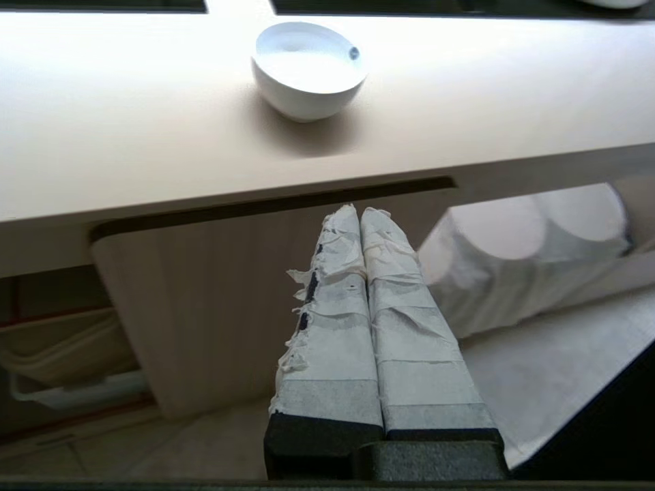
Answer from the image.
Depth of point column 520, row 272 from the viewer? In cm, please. It's about 103.4 cm away.
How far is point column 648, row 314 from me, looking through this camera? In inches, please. Close to 63.0 in.
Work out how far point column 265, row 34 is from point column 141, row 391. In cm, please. They're about 85.7 cm apart.
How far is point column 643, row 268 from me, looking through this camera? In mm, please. Point column 643, row 268 sits about 1435 mm away.
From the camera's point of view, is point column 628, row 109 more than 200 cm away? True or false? false
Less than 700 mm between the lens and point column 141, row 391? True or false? false
